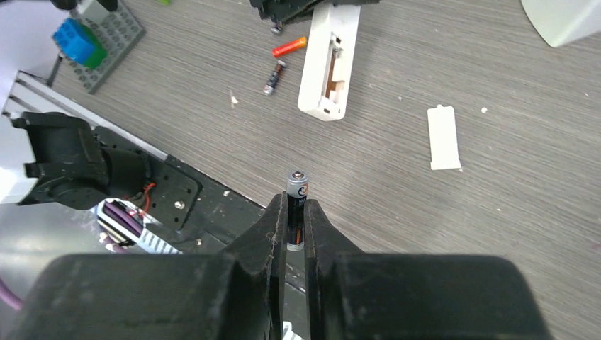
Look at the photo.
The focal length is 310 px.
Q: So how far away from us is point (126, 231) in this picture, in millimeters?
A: 417 millimeters.
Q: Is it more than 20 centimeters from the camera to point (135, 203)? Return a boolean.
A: True
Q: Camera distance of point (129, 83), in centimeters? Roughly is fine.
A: 44 centimeters.
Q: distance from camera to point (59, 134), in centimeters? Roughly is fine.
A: 29 centimeters.
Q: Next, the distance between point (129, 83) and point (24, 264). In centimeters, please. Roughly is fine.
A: 33 centimeters.
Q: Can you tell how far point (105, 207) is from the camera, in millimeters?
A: 433 millimeters.
